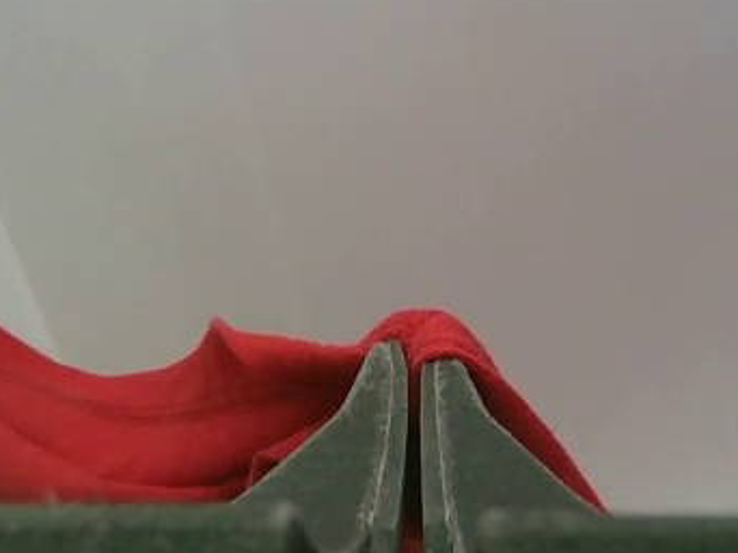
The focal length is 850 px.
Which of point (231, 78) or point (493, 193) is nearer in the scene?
point (493, 193)

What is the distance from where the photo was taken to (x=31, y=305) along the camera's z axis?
3.612ft

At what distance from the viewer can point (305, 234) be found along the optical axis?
86.7 cm

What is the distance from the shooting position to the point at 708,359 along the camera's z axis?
28.75 inches

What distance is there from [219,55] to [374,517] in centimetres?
77.8

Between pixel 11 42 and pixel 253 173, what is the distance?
0.30m

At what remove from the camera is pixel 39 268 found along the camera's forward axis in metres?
1.08

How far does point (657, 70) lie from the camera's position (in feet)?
2.07

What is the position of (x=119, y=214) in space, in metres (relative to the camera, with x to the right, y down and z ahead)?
(-0.278, -0.070, 0.970)

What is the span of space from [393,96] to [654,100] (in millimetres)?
226

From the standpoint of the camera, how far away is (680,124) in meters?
0.64

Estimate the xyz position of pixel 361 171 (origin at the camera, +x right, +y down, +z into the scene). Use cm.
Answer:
(-0.6, -9.9, 79.8)

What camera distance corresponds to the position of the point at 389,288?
0.85 metres

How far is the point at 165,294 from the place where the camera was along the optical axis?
3.290 feet

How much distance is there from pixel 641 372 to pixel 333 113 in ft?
1.22

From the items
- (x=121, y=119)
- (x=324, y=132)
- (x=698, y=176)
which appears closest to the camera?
(x=698, y=176)

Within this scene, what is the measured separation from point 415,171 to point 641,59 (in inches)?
9.00

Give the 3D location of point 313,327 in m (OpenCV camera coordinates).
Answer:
(-0.058, 0.054, 0.923)

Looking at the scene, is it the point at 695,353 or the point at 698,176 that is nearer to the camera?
the point at 698,176

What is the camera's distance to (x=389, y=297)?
0.86m

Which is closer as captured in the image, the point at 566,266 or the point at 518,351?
the point at 566,266

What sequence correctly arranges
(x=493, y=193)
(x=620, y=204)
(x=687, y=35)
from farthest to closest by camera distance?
(x=493, y=193), (x=620, y=204), (x=687, y=35)

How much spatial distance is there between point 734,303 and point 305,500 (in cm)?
68.7
